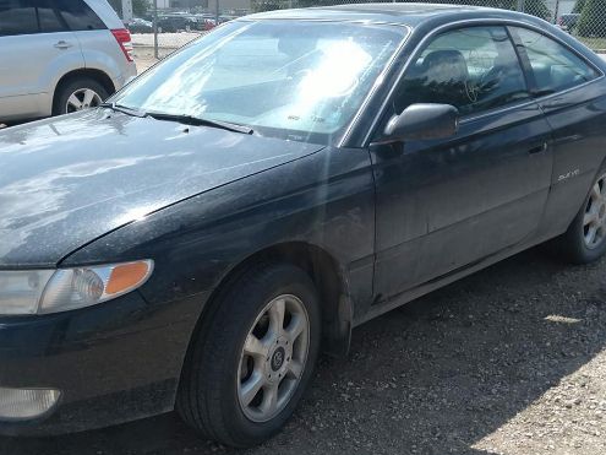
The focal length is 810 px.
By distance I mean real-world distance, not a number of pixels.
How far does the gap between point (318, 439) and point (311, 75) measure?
1.67 metres

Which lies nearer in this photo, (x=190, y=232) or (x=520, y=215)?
(x=190, y=232)

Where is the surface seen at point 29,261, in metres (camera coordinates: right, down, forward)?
(-0.89, 0.11, 2.58)

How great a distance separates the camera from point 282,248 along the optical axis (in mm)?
3171

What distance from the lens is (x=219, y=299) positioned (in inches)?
115

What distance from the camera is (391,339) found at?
14.1ft

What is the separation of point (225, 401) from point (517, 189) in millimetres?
2183

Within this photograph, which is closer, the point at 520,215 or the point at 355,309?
the point at 355,309

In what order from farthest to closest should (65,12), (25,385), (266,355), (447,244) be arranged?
1. (65,12)
2. (447,244)
3. (266,355)
4. (25,385)

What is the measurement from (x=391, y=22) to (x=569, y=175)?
60.1 inches

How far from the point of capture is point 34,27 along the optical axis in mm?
9126

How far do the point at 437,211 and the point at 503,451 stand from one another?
114 centimetres

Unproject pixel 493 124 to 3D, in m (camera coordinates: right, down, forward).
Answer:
(0.97, -0.52, 4.21)

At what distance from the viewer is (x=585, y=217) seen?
528cm

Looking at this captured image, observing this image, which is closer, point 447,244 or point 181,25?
point 447,244

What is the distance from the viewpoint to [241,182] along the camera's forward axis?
3054mm

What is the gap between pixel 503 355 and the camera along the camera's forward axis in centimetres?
414

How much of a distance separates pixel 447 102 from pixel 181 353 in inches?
76.6

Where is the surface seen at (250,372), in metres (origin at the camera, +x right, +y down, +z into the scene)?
(-0.21, 0.56, 3.13)

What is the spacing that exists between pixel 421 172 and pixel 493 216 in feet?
2.37

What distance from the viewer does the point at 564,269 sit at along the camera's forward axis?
540cm

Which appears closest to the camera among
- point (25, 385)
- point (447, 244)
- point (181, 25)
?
point (25, 385)

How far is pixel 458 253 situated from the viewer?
4.07 meters
